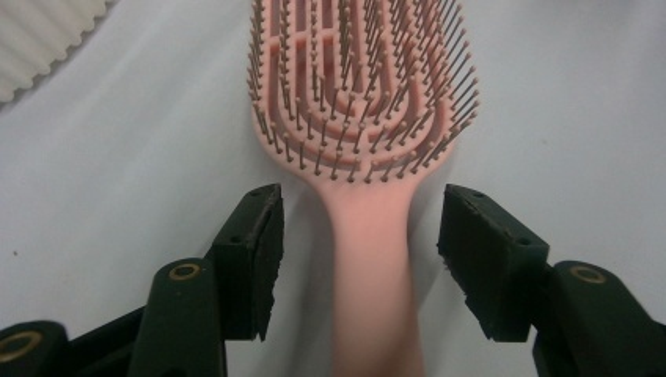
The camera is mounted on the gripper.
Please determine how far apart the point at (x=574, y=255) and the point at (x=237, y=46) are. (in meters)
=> Roughly 0.146 meters
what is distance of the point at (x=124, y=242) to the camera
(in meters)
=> Roughly 0.112 meters
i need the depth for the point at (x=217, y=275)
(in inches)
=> Roughly 2.6 inches
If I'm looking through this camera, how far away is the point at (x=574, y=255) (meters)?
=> Roughly 0.117 meters
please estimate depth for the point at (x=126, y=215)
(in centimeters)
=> Roughly 11.5 centimeters
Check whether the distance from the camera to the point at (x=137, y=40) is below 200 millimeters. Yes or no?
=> Yes
